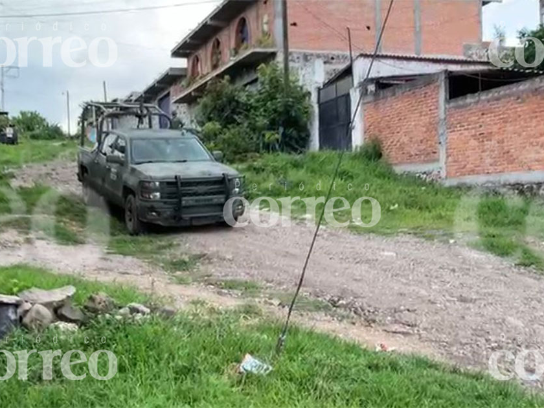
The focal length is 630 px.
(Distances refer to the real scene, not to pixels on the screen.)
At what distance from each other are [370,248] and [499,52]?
18.0 metres

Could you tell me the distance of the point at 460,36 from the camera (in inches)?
1121

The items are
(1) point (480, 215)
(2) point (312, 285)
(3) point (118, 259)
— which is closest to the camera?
(2) point (312, 285)

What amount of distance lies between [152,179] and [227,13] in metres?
21.3

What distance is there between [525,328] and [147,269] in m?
4.76

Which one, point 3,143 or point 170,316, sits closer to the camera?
point 170,316

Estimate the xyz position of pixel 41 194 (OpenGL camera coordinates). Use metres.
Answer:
(-4.98, 0.20, -13.82)

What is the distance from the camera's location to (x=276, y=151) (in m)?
21.7

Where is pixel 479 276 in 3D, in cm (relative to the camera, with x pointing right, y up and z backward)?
(254, -88, -755)

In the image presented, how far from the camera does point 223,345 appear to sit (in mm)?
4463

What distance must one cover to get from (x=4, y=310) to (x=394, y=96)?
1417 centimetres

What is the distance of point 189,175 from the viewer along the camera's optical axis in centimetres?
1070

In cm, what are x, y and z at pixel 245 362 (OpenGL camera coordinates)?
(-18, -107, -421)

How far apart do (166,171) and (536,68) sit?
54.7 ft

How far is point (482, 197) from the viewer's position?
13.4 metres

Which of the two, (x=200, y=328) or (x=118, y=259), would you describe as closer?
(x=200, y=328)

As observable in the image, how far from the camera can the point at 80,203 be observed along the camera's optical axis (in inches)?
538

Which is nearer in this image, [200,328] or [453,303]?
[200,328]

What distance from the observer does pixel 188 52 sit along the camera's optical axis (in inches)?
1514

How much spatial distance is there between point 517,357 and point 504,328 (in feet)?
2.43

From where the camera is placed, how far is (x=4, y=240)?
31.2 ft

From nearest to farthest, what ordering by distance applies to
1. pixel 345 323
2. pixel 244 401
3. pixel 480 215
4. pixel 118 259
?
pixel 244 401 < pixel 345 323 < pixel 118 259 < pixel 480 215

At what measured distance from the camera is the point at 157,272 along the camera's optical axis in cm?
806
